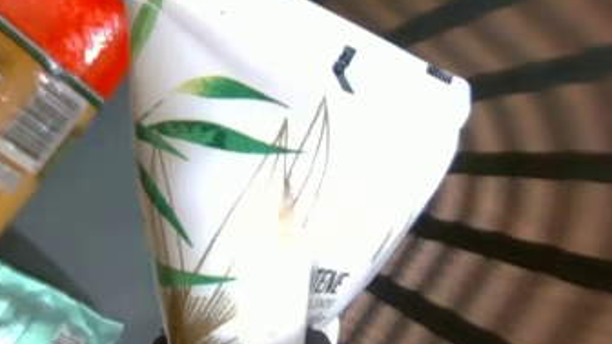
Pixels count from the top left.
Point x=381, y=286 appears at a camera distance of 0.270 meters.
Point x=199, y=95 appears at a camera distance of 0.073 meters.
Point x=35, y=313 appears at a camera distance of 0.278 meters.
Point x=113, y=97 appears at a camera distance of 0.299 meters.
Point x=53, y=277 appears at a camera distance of 0.301 meters.
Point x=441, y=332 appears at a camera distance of 0.226 meters.
